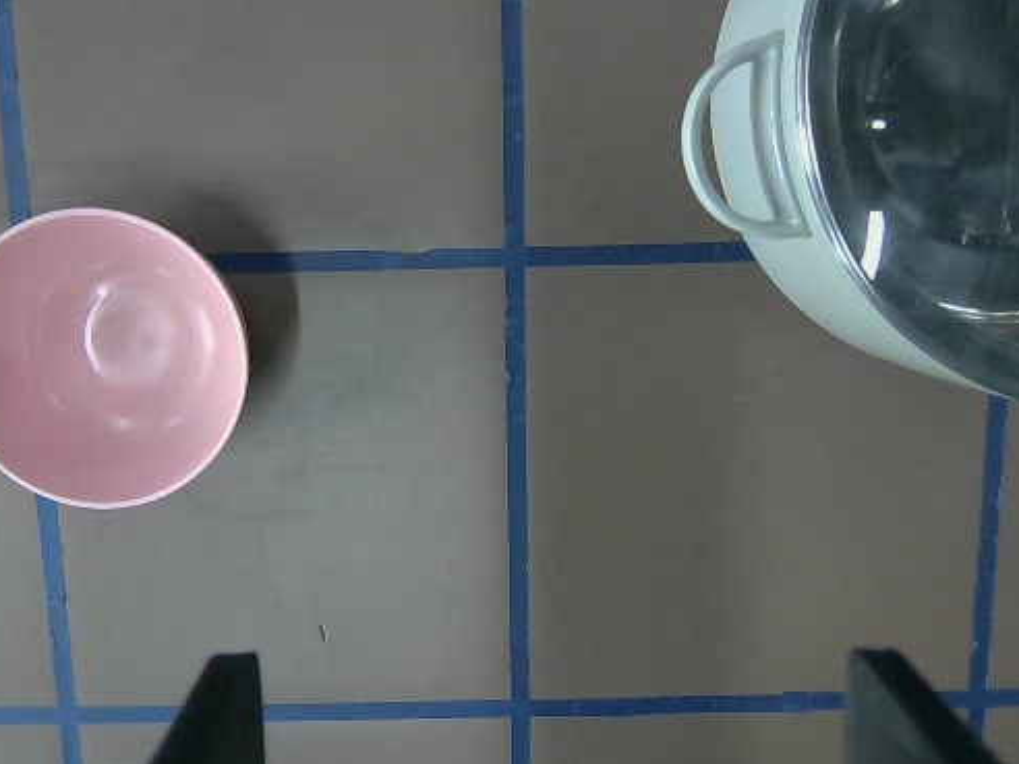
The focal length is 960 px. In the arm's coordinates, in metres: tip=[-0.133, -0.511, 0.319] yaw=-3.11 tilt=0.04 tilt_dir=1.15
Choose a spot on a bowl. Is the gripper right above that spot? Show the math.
Bowl: at (92, 336)
Spot straight below the gripper: (510, 355)
Error right in the image ~ -0.205 m
Error up in the image ~ 0.012 m
Image right, in the arm's axes = (cos(yaw), sin(yaw)) = (cos(-3.11), sin(-3.11)) = (-1.000, -0.032)
Image up, in the arm's axes = (-sin(yaw), cos(yaw)) = (0.032, -1.000)
Move = error right * image right + error up * image up = -0.205 * (-1.000, -0.032) + 0.012 * (0.032, -1.000) = (0.205, -0.005) m
Goal = tip + move = (-0.133, -0.511) + (0.205, -0.005) = (0.072, -0.516) m
Distance to move = sqrt(0.205**2 + (-0.005)**2) = 0.205 m
Lined up (within 0.02 m)? 0.205 >= 0.02, so no
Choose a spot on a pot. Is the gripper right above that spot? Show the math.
Pot: at (916, 83)
Spot straight below the gripper: (510, 355)
Error right in the image ~ 0.173 m
Error up in the image ~ 0.124 m
Image right, in the arm's axes = (cos(yaw), sin(yaw)) = (cos(-3.11), sin(-3.11)) = (-1.000, -0.032)
Image up, in the arm's axes = (-sin(yaw), cos(yaw)) = (0.032, -1.000)
Move = error right * image right + error up * image up = 0.173 * (-1.000, -0.032) + 0.124 * (0.032, -1.000) = (-0.169, -0.130) m
Goal = tip + move = (-0.133, -0.511) + (-0.169, -0.130) = (-0.302, -0.641) m
Distance to move = sqrt((-0.169)**2 + (-0.130)**2) = 0.213 m
Lined up (within 0.02 m)? 0.213 >= 0.02, so no
